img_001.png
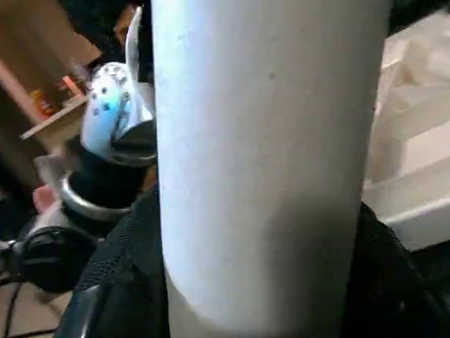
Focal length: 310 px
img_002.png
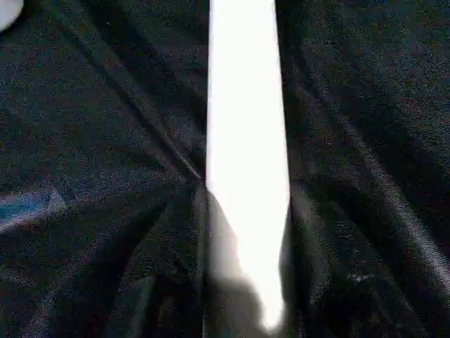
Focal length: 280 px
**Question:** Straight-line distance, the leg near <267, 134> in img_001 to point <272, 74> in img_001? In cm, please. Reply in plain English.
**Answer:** Best guess: 1.0 centimeters.

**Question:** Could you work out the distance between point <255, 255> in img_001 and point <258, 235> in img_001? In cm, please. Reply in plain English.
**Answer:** Roughly 0.4 centimeters.

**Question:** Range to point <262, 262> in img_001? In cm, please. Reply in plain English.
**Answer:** Maybe 6.2 centimeters.

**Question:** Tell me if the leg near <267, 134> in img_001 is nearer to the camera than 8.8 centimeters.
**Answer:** Yes

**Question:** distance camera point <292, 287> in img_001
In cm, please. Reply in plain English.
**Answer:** It's about 6.4 centimeters away.

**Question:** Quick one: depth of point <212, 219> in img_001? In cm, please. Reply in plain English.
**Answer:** Around 6.1 centimeters.

